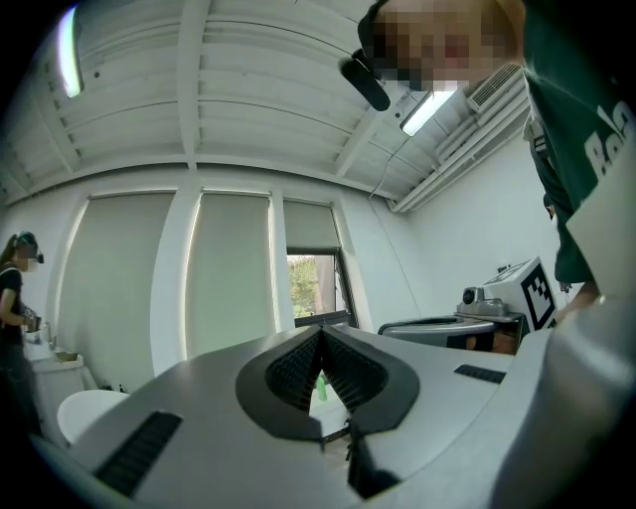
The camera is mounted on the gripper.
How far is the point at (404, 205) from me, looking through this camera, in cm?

205.9 centimetres

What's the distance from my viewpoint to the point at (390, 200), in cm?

217.5 centimetres

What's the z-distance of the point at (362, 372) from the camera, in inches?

2.7 inches

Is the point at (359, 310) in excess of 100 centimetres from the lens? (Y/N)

Y

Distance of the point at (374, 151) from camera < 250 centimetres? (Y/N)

Y

